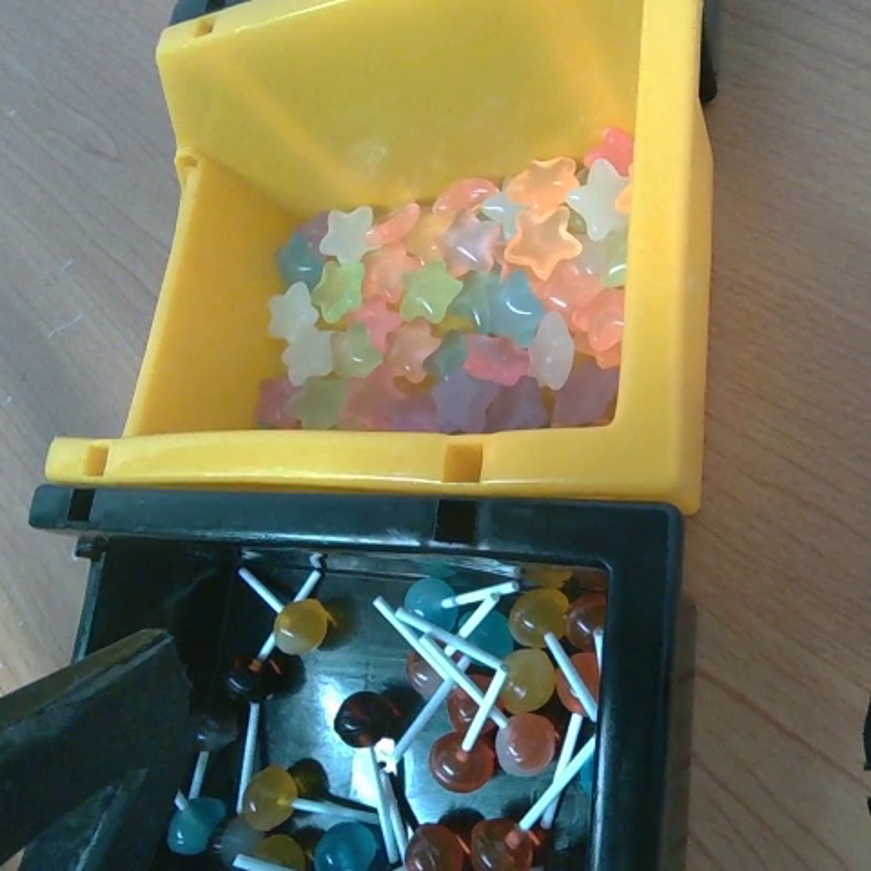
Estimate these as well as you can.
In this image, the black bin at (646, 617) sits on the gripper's right.
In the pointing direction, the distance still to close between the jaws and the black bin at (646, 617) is 0.007 m.
